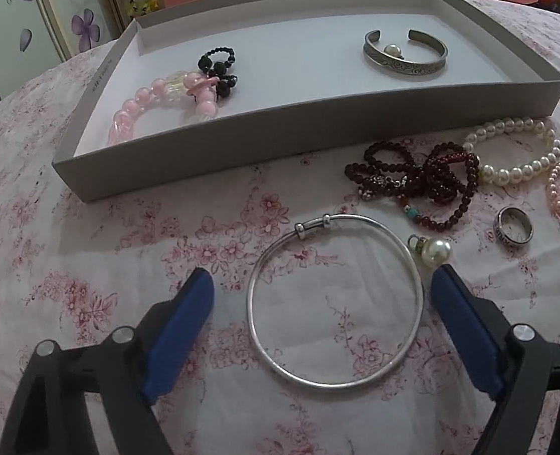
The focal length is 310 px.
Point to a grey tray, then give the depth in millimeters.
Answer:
(304, 135), 141 millimeters

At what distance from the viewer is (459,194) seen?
0.13m

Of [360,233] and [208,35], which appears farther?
[208,35]

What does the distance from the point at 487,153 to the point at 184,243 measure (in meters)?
0.17

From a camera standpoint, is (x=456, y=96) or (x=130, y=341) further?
(x=456, y=96)

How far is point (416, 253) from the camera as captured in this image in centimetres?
12.1

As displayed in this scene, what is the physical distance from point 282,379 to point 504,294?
97 mm

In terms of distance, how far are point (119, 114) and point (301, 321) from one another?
172mm

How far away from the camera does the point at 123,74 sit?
216mm

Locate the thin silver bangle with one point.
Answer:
(335, 300)

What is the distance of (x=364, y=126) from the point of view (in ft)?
0.46

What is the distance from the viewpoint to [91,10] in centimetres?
122.7

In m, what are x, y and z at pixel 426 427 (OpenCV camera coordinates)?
(0.049, 0.075, 0.085)

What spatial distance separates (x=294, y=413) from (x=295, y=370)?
0.055 ft

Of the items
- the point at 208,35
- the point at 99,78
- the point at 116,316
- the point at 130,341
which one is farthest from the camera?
the point at 208,35

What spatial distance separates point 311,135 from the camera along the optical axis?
5.58 inches

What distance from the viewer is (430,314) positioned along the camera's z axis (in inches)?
4.21

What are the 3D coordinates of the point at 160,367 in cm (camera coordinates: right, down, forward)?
(-3.3, 3.8, 7.3)

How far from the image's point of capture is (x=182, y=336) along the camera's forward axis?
0.09m
